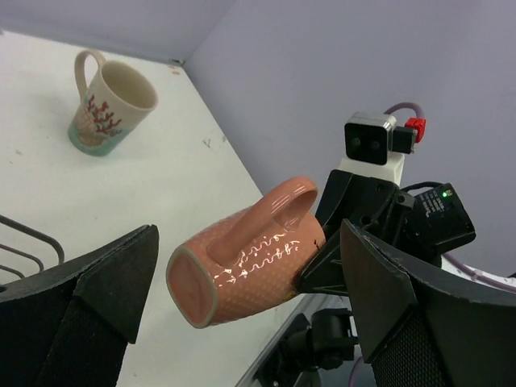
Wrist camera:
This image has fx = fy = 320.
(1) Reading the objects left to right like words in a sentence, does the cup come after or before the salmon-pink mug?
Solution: Before.
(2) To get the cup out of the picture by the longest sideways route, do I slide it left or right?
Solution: Right.
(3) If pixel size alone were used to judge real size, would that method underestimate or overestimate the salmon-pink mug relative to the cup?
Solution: Overestimate.
